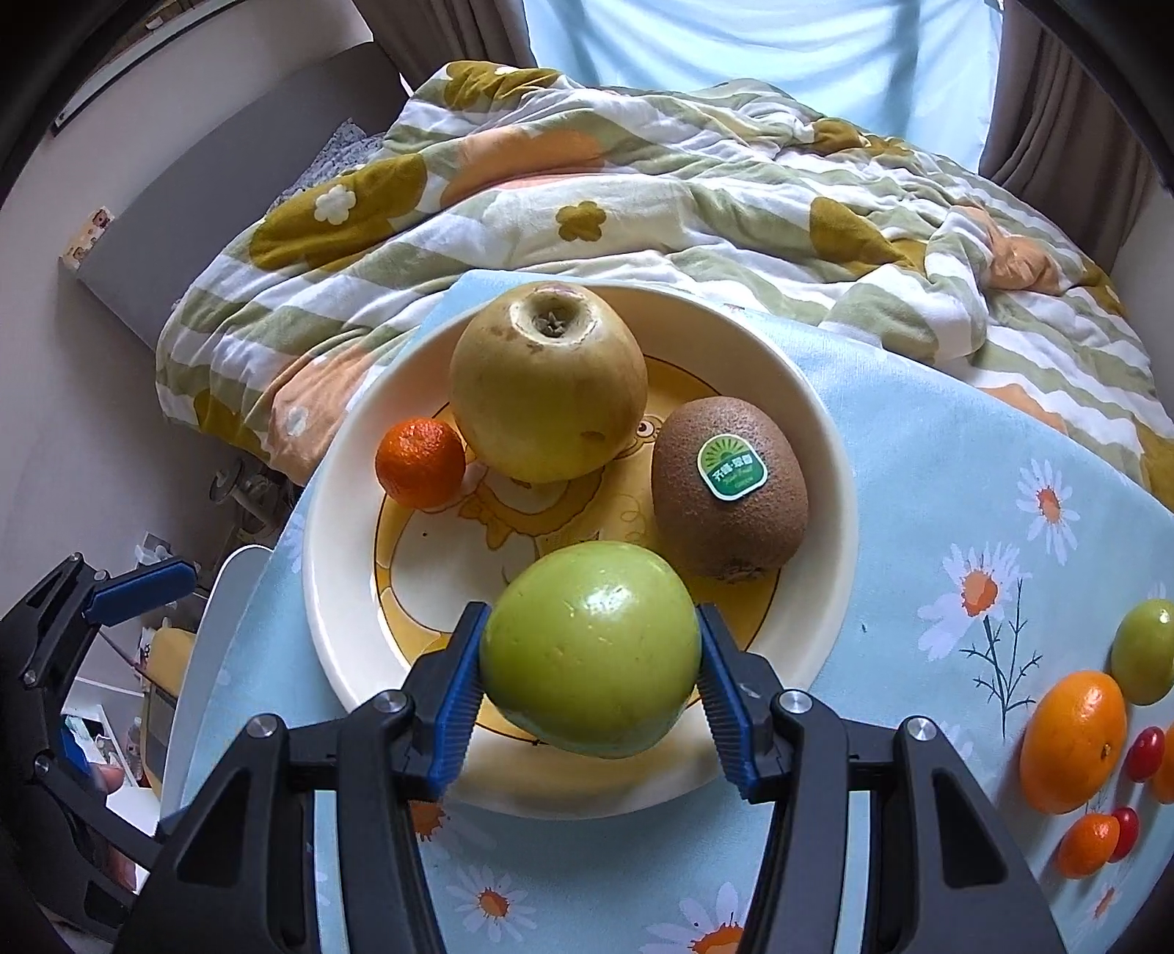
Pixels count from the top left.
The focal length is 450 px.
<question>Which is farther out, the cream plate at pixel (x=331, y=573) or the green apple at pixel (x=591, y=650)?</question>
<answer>cream plate</answer>
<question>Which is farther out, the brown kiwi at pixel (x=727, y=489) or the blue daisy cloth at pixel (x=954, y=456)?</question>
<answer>blue daisy cloth</answer>
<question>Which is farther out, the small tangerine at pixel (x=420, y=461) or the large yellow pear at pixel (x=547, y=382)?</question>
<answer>small tangerine</answer>
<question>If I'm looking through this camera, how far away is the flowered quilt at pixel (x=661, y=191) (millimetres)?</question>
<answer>475</answer>
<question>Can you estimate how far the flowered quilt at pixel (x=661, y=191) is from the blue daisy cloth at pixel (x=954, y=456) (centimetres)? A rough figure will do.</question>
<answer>50</answer>
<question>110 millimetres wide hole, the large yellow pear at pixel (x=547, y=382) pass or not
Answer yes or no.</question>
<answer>yes</answer>
